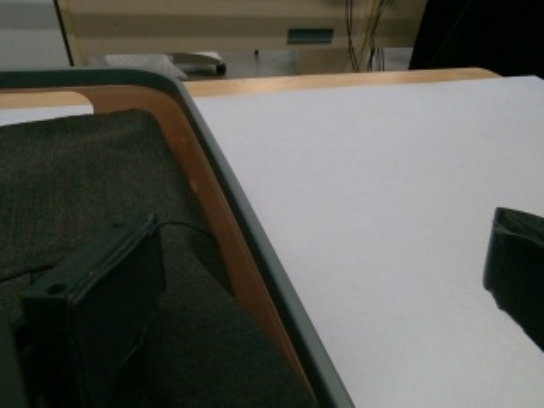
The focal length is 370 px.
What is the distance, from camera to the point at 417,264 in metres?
0.245

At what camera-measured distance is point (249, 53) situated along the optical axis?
239.9 cm

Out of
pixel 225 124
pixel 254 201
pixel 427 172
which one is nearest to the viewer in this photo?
pixel 254 201

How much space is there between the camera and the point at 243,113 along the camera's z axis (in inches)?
15.64

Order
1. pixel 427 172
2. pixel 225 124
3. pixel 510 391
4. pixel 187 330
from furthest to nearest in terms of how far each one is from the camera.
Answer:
pixel 225 124, pixel 427 172, pixel 510 391, pixel 187 330

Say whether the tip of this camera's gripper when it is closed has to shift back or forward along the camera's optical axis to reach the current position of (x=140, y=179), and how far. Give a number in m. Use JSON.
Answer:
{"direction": "forward", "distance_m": 0.067}

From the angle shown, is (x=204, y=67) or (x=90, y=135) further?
(x=204, y=67)

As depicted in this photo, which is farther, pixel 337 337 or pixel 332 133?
pixel 332 133

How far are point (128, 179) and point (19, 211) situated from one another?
0.047 metres

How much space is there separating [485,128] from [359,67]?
1.371 metres

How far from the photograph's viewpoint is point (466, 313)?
0.713 ft

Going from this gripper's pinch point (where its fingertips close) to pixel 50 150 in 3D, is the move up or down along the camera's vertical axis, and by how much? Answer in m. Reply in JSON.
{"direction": "up", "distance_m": 0.033}

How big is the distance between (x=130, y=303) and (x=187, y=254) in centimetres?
4.7

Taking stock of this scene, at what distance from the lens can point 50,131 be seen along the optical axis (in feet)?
0.651

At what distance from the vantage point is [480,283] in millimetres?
238

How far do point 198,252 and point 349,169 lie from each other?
21.6 centimetres

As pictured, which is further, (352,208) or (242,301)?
(352,208)

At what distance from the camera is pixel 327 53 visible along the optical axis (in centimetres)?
184.0

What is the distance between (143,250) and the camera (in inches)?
3.11

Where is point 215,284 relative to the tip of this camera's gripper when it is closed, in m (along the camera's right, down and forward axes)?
(-0.031, 0.018, -0.001)

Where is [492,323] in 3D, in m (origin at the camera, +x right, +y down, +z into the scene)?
(0.130, 0.071, 0.213)

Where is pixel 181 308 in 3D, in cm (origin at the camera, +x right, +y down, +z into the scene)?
(-2.6, 3.0, 10.7)

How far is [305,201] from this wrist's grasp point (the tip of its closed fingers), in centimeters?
17.7

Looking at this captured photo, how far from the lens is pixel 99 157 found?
0.184 metres

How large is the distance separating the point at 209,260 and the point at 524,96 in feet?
1.904

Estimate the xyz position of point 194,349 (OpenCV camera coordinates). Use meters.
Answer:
(-0.021, 0.039, 0.099)

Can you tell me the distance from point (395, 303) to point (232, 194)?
132 mm
